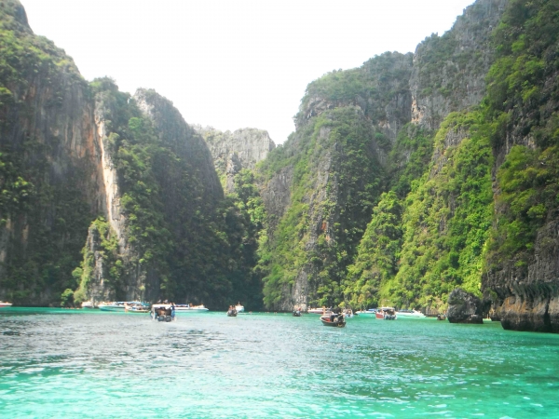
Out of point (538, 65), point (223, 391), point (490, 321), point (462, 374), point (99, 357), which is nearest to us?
point (223, 391)

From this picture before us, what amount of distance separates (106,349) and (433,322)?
155ft

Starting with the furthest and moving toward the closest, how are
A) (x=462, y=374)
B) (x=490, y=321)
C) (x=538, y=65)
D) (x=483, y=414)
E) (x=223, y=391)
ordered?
1. (x=490, y=321)
2. (x=538, y=65)
3. (x=462, y=374)
4. (x=223, y=391)
5. (x=483, y=414)

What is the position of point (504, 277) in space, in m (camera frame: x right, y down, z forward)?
(18.73, 5.62, 50.28)

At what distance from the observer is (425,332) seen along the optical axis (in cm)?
5328

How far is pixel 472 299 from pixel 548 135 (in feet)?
80.4

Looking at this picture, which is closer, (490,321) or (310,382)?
(310,382)

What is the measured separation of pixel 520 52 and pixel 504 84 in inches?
151

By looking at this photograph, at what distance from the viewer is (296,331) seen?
56.8 m

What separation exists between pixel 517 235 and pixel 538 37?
72.9 ft

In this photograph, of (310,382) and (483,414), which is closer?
(483,414)

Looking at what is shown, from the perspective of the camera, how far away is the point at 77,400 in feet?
67.2

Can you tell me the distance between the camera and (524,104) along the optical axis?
56000mm

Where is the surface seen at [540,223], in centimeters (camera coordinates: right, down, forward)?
(2051, 113, 4741)

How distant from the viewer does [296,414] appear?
19.0 meters

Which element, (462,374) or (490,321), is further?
(490,321)

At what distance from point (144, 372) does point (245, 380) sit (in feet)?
15.4

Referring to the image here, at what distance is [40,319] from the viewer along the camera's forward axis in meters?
63.3

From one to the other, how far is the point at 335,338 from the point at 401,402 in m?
27.4

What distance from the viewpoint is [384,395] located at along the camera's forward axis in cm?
2186

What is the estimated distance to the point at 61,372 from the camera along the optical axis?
84.6 feet

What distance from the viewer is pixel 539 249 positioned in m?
45.1

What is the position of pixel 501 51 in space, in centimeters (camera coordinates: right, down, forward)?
(2441, -1735, 6638)
